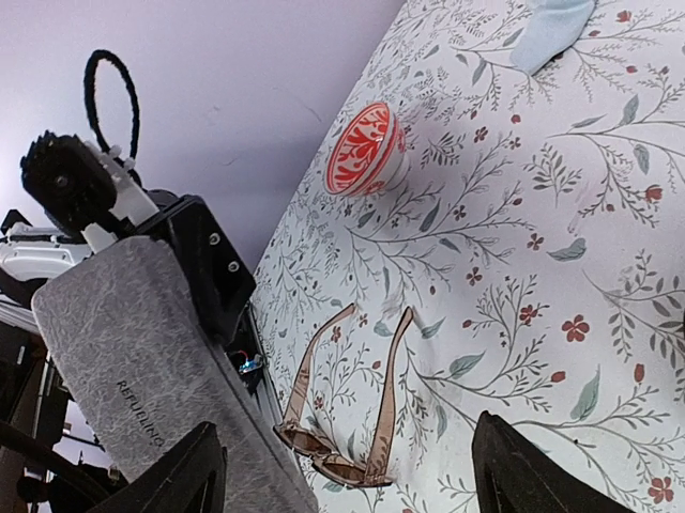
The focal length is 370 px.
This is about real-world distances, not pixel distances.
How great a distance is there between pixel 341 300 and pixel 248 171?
0.408m

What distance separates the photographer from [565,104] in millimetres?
230

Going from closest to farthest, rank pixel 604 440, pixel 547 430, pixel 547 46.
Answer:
1. pixel 604 440
2. pixel 547 430
3. pixel 547 46

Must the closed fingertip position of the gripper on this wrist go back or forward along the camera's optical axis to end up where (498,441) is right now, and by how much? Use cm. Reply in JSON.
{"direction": "back", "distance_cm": 1.8}

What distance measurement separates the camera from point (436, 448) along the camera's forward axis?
227 millimetres

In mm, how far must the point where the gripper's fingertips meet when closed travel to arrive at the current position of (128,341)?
88

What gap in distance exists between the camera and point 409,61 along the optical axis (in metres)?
0.480

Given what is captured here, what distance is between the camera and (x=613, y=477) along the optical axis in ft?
0.406

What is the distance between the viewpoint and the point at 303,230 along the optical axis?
0.568 metres

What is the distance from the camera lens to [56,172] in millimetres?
135

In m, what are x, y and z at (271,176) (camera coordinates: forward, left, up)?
(0.714, 0.147, 0.156)

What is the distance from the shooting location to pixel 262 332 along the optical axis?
561mm

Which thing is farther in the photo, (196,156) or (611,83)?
(196,156)

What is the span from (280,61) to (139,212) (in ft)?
1.819

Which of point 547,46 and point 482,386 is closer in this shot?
point 482,386

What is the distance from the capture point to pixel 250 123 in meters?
0.657

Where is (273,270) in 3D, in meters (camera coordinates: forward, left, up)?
(0.619, 0.121, -0.028)

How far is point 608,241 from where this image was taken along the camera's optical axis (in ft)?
0.580

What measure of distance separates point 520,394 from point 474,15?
0.436 m

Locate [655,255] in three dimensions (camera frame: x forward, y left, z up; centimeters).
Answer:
(14.8, -16.9, -0.1)

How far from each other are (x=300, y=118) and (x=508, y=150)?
0.510m

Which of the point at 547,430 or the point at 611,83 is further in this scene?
the point at 611,83

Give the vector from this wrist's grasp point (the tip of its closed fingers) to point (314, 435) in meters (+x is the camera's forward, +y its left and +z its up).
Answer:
(0.238, 0.031, -0.128)

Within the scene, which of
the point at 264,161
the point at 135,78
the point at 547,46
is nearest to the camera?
the point at 547,46

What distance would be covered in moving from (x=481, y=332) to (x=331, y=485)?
203mm

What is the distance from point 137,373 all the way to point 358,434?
0.230m

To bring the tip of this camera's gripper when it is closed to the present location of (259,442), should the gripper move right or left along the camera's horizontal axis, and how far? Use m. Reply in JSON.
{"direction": "left", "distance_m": 0.035}
